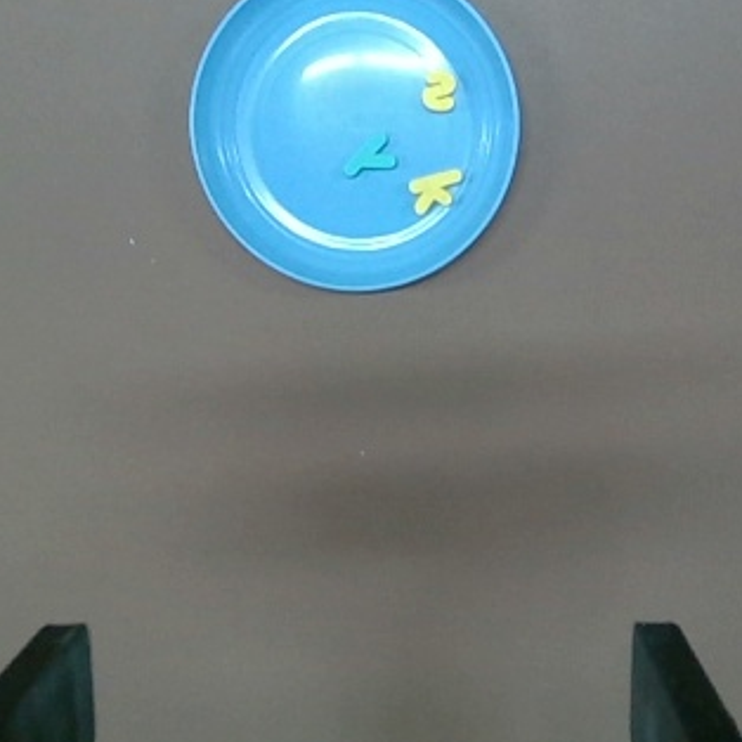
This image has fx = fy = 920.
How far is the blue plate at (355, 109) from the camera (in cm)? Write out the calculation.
Real size ≈ 19.6 cm
Edges: (192, 122), (518, 122)
Apparent size = 518 - 192 = 326 px
Depth = focal length × real size / apparent size = 920 × 19.6 / 326 = 55.3 cm
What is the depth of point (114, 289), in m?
0.59
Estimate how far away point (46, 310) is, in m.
0.60
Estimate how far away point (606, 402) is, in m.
0.59
